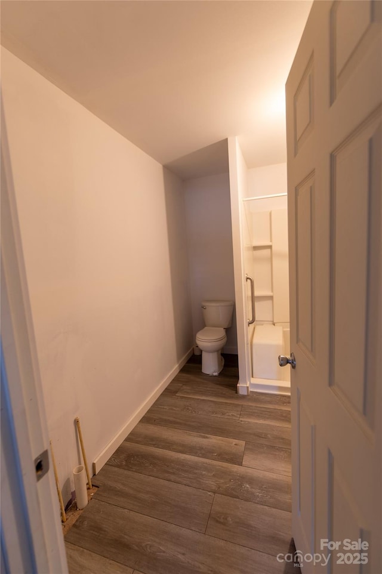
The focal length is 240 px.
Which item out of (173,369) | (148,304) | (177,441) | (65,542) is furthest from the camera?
(173,369)

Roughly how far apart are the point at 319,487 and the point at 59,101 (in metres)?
2.23

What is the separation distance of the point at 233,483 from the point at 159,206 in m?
2.48

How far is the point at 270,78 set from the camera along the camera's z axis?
1498 millimetres

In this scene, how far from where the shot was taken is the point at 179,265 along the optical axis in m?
3.19

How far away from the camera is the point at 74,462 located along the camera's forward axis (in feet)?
4.84

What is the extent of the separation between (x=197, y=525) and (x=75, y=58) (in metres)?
2.54

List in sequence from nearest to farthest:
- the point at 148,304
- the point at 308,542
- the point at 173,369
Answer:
the point at 308,542, the point at 148,304, the point at 173,369

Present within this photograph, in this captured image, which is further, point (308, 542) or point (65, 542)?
point (65, 542)

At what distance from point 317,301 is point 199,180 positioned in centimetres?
296

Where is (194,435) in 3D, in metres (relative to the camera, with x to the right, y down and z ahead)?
(0.03, 1.20, 1.92)

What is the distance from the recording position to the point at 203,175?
3.18 meters

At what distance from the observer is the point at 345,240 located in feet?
1.87

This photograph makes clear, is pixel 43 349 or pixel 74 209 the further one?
pixel 74 209

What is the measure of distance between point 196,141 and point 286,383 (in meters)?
2.52

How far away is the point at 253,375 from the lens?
2.54 metres

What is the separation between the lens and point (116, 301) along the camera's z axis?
1881 mm

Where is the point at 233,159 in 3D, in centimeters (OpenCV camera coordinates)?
(40, -120, 225)

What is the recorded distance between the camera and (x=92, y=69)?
52.0 inches

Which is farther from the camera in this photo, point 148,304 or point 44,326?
point 148,304

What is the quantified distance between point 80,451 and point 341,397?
1.60 metres

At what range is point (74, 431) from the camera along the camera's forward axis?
148 cm

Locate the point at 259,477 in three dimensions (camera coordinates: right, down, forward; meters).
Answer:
(0.44, 1.22, 1.52)
